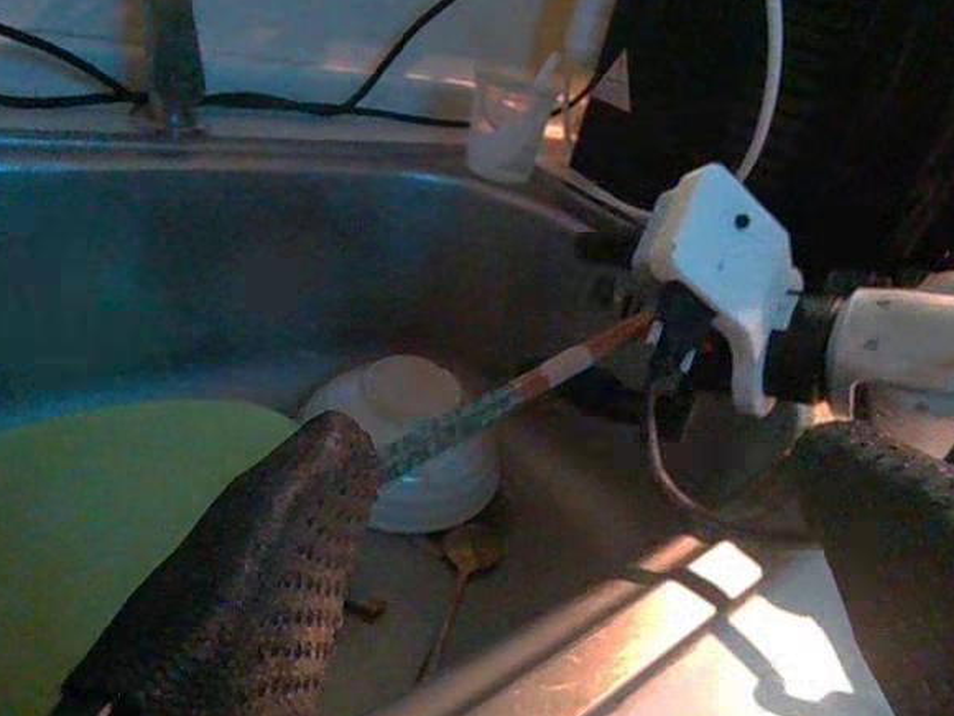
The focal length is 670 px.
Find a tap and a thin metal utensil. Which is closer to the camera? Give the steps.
Tap: at (173, 53), depth: about 36.6 cm
Thin metal utensil: at (472, 545), depth: about 43.6 cm
Depths: 36.6 < 43.6
Closer: tap
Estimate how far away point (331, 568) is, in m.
0.08
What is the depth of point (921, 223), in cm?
40.4
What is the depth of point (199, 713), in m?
0.06
